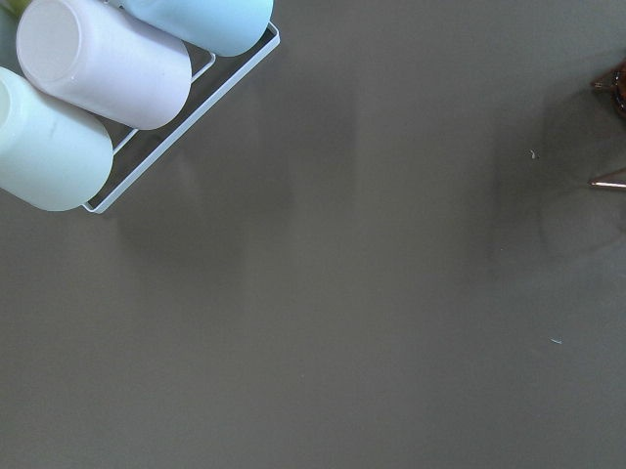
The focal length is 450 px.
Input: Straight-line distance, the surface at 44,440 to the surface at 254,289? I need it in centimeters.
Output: 22.2cm.
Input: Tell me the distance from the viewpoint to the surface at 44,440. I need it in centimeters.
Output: 38.9cm.
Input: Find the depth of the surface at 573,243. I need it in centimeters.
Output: 39.6cm.
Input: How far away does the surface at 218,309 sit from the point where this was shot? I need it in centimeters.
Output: 39.4cm.
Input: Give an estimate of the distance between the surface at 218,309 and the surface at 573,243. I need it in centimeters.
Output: 31.4cm.
